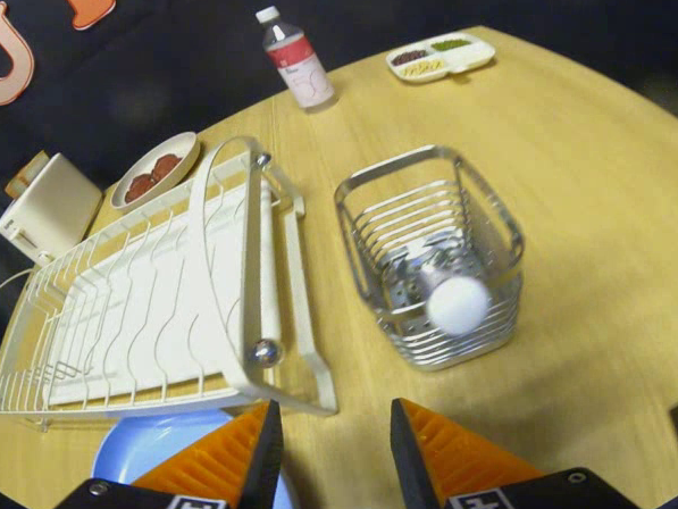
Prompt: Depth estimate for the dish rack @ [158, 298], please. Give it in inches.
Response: around 13.6 inches

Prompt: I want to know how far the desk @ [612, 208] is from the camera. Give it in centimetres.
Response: around 22.2 centimetres

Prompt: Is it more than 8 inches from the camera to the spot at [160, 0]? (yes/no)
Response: yes

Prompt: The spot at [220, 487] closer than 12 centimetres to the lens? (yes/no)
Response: yes

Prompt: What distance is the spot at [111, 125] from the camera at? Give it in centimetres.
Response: around 65.0 centimetres

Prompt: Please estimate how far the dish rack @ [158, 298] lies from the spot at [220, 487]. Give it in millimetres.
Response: around 305 millimetres

